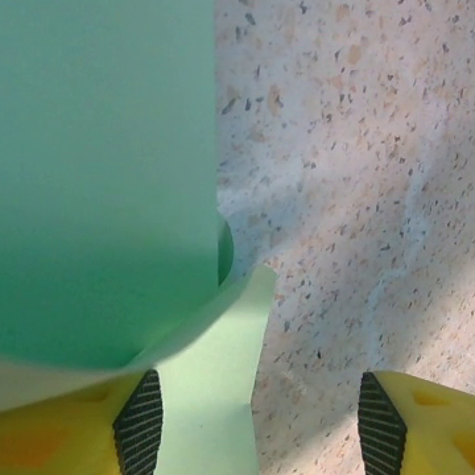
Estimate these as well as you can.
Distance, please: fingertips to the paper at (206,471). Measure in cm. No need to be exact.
4
